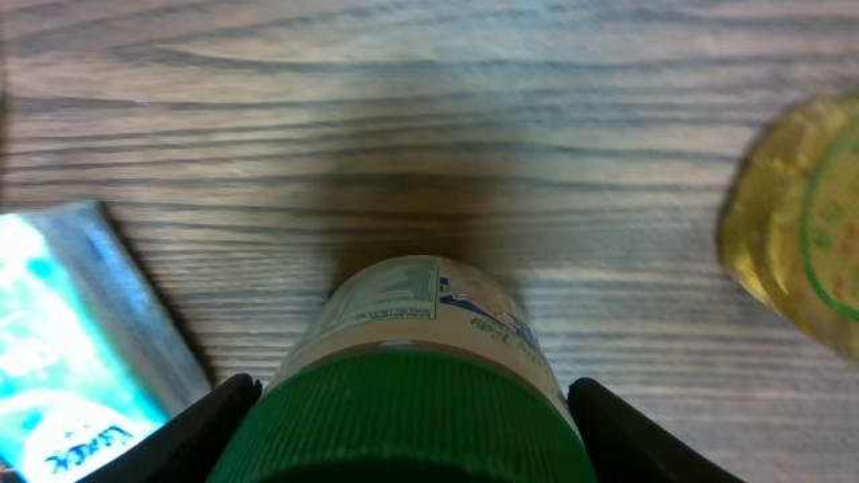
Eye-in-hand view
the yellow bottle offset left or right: 3 in to the right
